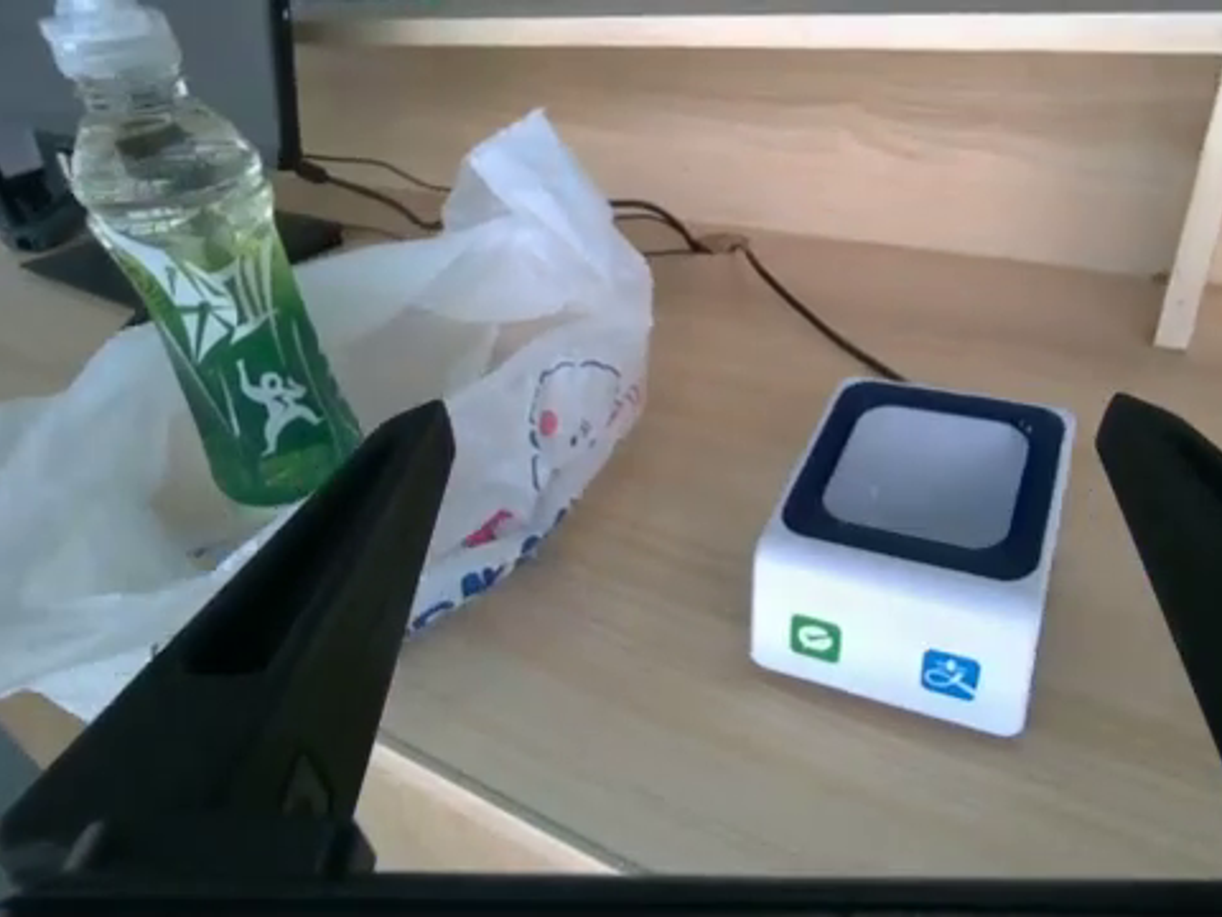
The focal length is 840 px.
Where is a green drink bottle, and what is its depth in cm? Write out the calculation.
Pixel: (202, 281)
Edges: (128, 277), (272, 207)
Span in the image = sqrt((272 - 128)**2 + (277 - 207)**2) = 160 px
True span ~ 5.8 cm
Depth = focal length * true span / span in the image = 840 * 5.8 / 160 = 30.4 cm
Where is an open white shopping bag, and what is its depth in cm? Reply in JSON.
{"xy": [535, 383], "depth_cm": 34.7}
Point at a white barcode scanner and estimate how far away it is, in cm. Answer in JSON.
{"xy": [915, 551], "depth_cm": 26.9}
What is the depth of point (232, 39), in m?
0.524
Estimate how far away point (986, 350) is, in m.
0.491
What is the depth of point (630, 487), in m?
0.398
